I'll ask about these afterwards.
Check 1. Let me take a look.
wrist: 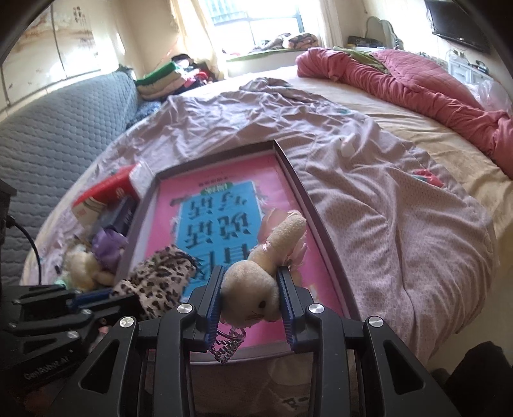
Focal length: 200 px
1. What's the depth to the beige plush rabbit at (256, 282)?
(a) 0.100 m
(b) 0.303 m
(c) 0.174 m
a
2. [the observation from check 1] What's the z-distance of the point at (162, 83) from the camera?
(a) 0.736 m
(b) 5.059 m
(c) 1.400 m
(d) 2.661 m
c
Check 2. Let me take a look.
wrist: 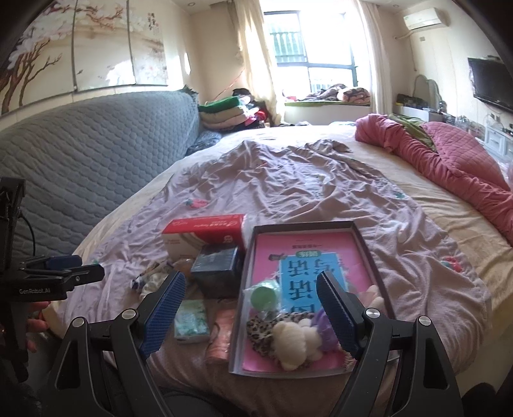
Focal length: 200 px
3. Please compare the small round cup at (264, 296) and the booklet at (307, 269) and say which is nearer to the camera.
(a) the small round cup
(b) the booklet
a
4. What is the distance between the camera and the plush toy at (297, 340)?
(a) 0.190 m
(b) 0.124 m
a
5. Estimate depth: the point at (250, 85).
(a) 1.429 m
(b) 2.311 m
b
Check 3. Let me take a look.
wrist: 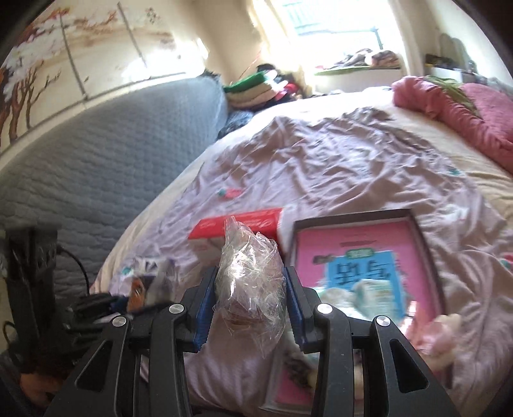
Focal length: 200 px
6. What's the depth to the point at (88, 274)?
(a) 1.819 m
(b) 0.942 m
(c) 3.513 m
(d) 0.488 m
d
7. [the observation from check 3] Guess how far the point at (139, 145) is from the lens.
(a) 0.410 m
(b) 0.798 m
b
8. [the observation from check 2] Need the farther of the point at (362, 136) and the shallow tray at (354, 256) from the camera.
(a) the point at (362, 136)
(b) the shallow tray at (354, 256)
a
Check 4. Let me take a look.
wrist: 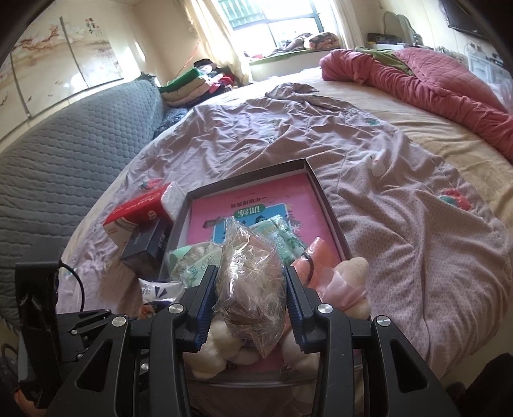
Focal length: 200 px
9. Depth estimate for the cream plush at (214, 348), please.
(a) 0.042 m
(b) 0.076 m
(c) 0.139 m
c
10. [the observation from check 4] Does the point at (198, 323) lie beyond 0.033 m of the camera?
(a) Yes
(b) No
a
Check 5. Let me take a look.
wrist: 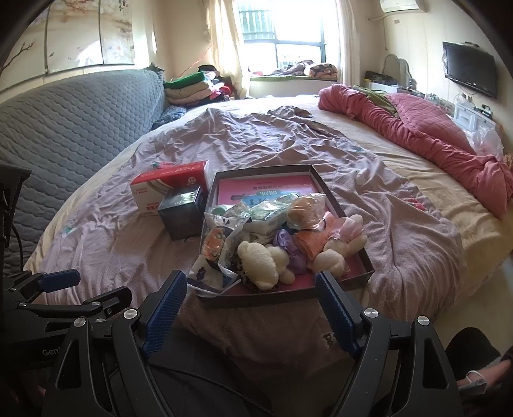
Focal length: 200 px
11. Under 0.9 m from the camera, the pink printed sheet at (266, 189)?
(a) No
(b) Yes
b
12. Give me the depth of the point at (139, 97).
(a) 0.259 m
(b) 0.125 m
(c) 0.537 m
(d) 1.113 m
d
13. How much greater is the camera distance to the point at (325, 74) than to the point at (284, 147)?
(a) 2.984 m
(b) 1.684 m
b
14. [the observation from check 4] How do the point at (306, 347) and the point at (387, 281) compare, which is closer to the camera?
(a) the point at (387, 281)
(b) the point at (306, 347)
b
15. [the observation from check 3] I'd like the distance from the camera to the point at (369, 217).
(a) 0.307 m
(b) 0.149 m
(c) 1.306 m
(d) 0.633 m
a
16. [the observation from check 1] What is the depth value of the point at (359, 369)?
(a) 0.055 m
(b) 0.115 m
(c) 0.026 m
a
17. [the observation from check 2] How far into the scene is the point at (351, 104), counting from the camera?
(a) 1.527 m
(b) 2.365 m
b
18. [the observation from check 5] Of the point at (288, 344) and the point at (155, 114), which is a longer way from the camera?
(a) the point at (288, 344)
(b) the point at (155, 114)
b
